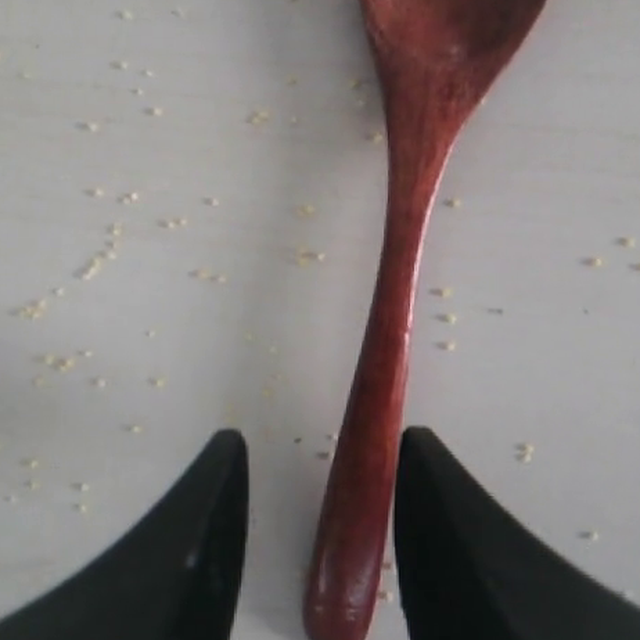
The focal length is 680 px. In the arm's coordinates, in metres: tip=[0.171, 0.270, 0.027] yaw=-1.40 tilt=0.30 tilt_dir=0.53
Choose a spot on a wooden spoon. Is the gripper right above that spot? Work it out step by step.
Wooden spoon: pixel (441, 45)
Going straight down, the gripper lands at: (333, 437)
Error right in the picture ≈ 0.020 m
Error up in the picture ≈ 0.082 m
Picture right, in the arm's axes = (cos(yaw), sin(yaw)) = (cos(-1.40), sin(-1.40)) = (0.170, -0.985)
Picture up, in the arm's axes = (-sin(yaw), cos(yaw)) = (0.985, 0.170)
Move = error right × picture right + error up × picture up = 0.020 × (0.170, -0.985) + 0.082 × (0.985, 0.170) = (0.084, -0.006) m
Goal = tip + move = (0.171, 0.270) + (0.084, -0.006) = (0.255, 0.264) m
Distance to move = √(0.084² + (-0.006)²) = 0.084 m
Lined up (within 0.02 m)? 0.084 ≥ 0.02, so no
